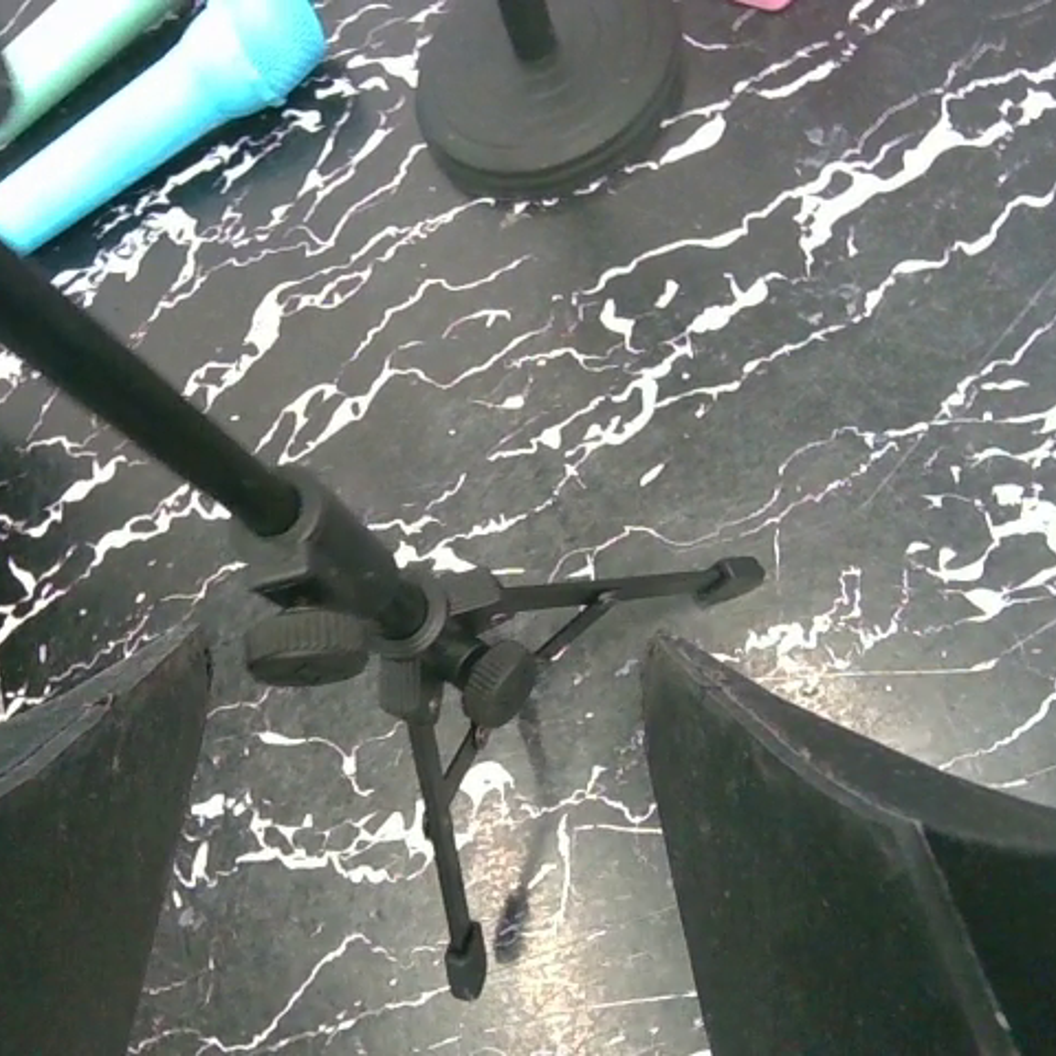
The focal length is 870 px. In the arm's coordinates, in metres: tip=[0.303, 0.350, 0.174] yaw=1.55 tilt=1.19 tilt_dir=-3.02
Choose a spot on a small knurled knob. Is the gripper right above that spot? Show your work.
Small knurled knob: pixel (504, 672)
Going straight down, the gripper lands at: (530, 701)
Gap right in the picture ~ -0.004 m
Gap up in the picture ~ 0.007 m
Picture right, in the arm's axes = (cos(yaw), sin(yaw)) = (cos(1.55), sin(1.55)) = (0.021, 1.000)
Picture up, in the arm's axes = (-sin(yaw), cos(yaw)) = (-1.000, 0.021)
Move = gap right * picture right + gap up * picture up = -0.004 * (0.021, 1.000) + 0.007 * (-1.000, 0.021) = (-0.007, -0.004) m
New position = tip + move = (0.303, 0.350) + (-0.007, -0.004) = (0.296, 0.346) m
Distance to move = sqrt((-0.007)**2 + (-0.004)**2) = 0.008 m
Lined up (within 0.02 m)? 0.008 < 0.02, so yes
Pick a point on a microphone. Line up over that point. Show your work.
Microphone: pixel (245, 53)
Going straight down, the gripper lands at: (530, 701)
Gap right in the picture ~ -0.121 m
Gap up in the picture ~ 0.282 m
Picture right, in the arm's axes = (cos(yaw), sin(yaw)) = (cos(1.55), sin(1.55)) = (0.021, 1.000)
Picture up, in the arm's axes = (-sin(yaw), cos(yaw)) = (-1.000, 0.021)
Move = gap right * picture right + gap up * picture up = -0.121 * (0.021, 1.000) + 0.282 * (-1.000, 0.021) = (-0.285, -0.115) m
New position = tip + move = (0.303, 0.350) + (-0.285, -0.115) = (0.018, 0.235) m
Distance to move = sqrt((-0.285)**2 + (-0.115)**2) = 0.307 m
Lined up already (within 0.02 m)? 0.307 >= 0.02, so no
